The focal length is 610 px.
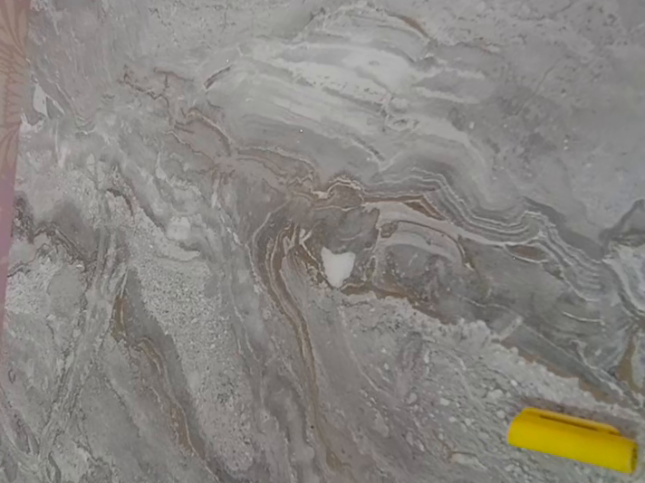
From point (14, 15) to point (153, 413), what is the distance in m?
0.44

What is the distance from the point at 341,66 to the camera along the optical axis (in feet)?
1.06

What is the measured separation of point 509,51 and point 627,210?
7.8cm

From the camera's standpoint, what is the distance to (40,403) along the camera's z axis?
0.48 metres

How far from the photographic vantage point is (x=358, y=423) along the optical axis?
0.979ft

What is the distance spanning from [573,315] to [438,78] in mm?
113

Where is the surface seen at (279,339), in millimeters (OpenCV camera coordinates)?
(-25, 51, 332)

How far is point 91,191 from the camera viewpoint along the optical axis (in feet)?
1.51

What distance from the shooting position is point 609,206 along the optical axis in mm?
243

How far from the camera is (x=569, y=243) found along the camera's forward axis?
25.0 centimetres

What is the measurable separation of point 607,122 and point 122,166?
0.32 meters

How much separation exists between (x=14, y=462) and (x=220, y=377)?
0.28 meters

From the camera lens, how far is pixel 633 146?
24.0 cm

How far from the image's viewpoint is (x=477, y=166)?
0.27 metres

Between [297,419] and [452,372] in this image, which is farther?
[297,419]

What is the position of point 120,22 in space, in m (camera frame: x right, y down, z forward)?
(-0.154, -0.155, 0.450)

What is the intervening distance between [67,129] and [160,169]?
0.14 metres

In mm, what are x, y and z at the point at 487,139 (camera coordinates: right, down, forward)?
(67, -40, 272)

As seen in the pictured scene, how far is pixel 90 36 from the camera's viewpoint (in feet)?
1.56

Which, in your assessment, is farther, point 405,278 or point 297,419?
point 297,419
